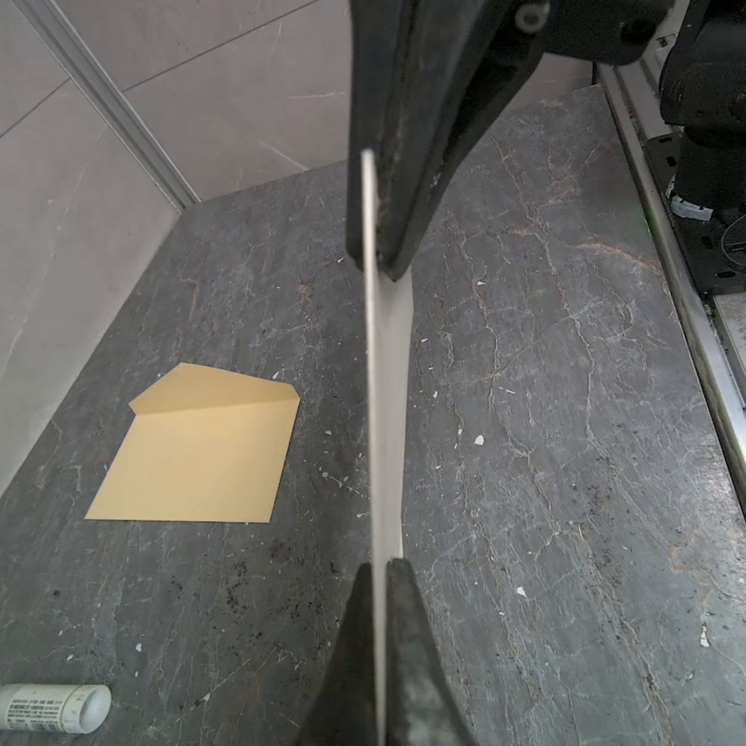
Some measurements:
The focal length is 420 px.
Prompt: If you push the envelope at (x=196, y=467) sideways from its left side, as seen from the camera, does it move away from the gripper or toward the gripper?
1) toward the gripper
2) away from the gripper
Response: 1) toward the gripper

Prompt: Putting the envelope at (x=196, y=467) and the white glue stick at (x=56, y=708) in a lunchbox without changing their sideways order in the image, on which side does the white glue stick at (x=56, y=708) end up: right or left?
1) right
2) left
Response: 2) left

